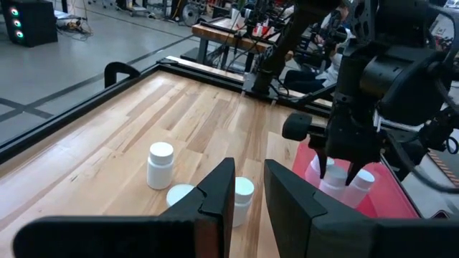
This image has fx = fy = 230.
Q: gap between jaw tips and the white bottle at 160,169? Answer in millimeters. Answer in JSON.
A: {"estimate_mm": 275}
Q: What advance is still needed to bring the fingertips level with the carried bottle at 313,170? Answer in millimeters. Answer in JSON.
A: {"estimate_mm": 292}
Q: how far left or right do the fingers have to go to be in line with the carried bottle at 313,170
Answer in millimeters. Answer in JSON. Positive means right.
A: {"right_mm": 144}
